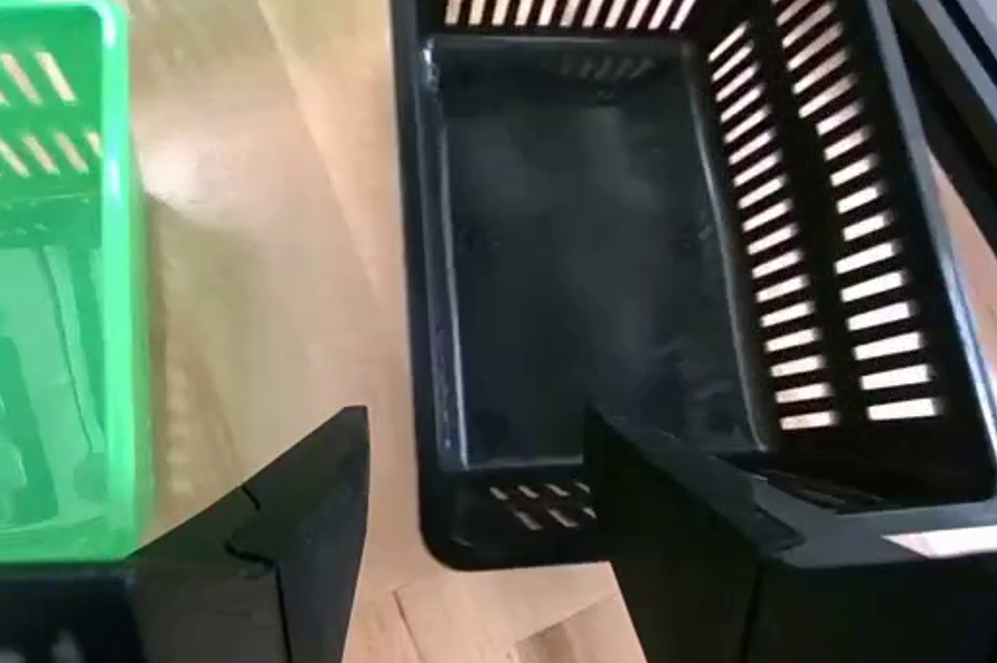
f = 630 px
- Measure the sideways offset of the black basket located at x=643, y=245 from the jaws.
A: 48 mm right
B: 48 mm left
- A
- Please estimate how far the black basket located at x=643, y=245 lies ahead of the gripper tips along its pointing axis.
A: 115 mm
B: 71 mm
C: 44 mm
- B
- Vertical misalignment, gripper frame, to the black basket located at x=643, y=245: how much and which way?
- 15 mm up
